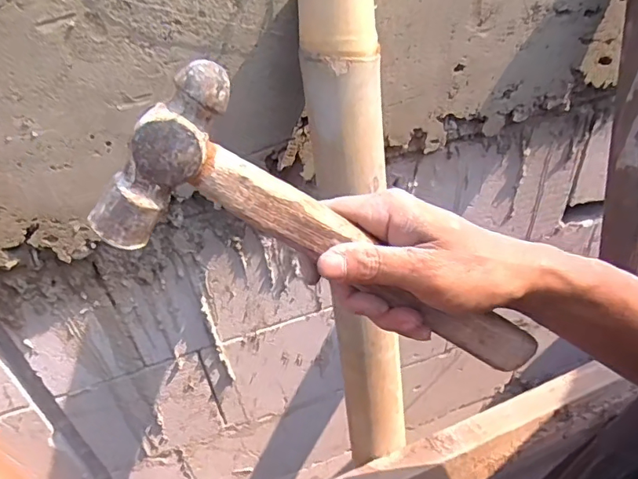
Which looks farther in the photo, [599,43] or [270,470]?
[270,470]

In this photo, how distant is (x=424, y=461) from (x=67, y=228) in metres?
0.422

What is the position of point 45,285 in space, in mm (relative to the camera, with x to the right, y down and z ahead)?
(-275, 46, 501)

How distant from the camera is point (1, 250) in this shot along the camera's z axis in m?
0.441

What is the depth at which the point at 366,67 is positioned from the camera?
383 mm

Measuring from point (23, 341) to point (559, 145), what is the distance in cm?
64.7

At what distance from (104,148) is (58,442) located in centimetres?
44.9

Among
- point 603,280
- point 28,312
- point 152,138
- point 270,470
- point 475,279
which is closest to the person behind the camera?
point 152,138

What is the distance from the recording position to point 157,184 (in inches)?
10.33

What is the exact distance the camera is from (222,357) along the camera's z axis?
65.7cm

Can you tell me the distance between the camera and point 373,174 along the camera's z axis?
0.429m

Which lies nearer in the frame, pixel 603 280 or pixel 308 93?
pixel 603 280

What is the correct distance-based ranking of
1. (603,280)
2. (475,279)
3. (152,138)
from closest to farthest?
(152,138) → (475,279) → (603,280)

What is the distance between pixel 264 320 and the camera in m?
0.648

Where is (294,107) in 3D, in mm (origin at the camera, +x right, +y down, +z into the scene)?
(-22, -120, 461)

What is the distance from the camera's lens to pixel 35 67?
1.201 feet

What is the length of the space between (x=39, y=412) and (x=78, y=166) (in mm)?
361

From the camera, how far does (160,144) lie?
250 mm

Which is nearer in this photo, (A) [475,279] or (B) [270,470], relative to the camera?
(A) [475,279]

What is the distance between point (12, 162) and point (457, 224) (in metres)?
0.348

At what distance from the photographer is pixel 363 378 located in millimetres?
532

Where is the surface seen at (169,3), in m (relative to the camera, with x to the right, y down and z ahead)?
(-0.113, -0.178, 0.374)

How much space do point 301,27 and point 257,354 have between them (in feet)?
1.431
